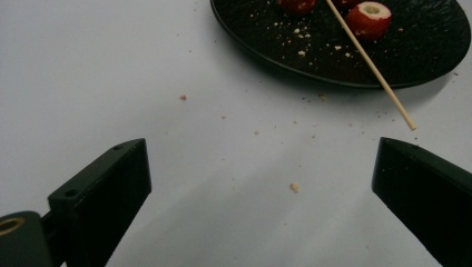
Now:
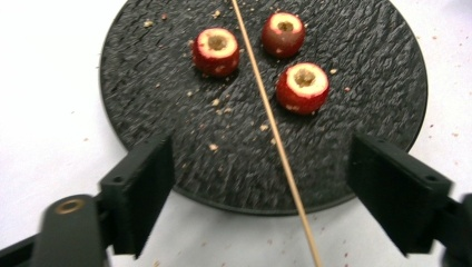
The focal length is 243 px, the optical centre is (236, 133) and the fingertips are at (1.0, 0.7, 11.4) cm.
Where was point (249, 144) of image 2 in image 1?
[328, 56]
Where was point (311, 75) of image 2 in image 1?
[376, 8]
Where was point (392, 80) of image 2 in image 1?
[438, 23]
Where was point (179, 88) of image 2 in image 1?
[268, 18]
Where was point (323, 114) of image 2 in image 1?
[383, 43]
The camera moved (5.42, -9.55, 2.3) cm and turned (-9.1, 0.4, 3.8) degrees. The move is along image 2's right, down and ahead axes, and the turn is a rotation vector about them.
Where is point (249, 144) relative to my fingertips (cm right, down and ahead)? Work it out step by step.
Same point in image 1: (328, 56)
Lens distortion: small
Corrected for the turn = (328, 56) rotated by (9.1, -0.4, -3.8) degrees = (325, 5)
Disparity in y = 5 − 144 = -139 px
Pixels from centre = 5 − 133 = -128 px
Depth = (focal length × move down − pixels from centre × move ahead) ÷ disparity = (243 × (-9.55) − (-128) × 2.3) ÷ (-139) = (-2320.65 − (-294.4)) ÷ (-139) = -2026.25 ÷ (-139) = 14.6 cm
Right of the camera = (x − centre x) × depth ÷ focal length = (249 − 236) × 14.6 ÷ 243 = 0.8 cm
Down from the camera = (y − centre y) × depth ÷ focal length = (144 − 133) × 14.6 ÷ 243 = 0.7 cm
Offset = (right, down, depth) − fingertips = (0.8, 0.7, 14.6) − (1.0, 0.7, 11.4) = (-0.2, 0.0, 3.2) cm
Would the fingertips close on that exact spot? no
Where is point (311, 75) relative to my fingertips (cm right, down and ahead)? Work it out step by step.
Same point in image 1: (376, 8)
Lens distortion: small
Corrected for the turn = (376, 8) rotated by (9.1, -0.4, -3.8) degrees = (378, -55)
Disparity in y = -55 − 75 = -130 px
Pixels from centre = -55 − 133 = -188 px
Depth = (focal length × move down − pixels from centre × move ahead) ÷ disparity = (243 × (-9.55) − (-188) × 2.3) ÷ (-130) = (-2320.65 − (-432.4)) ÷ (-130) = -1888.25 ÷ (-130) = 14.5 cm
Right of the camera = (x − centre x) × depth ÷ focal length = (311 − 236) × 14.5 ÷ 243 = 4.5 cm
Down from the camera = (y − centre y) × depth ÷ focal length = (75 − 133) × 14.5 ÷ 243 = -3.5 cm
Offset = (right, down, depth) − fingertips = (4.5, -3.5, 14.5) − (1.0, 0.7, 11.4) = (3.5, -4.2, 3.1) cm
Would the fingertips close on that exact spot? no
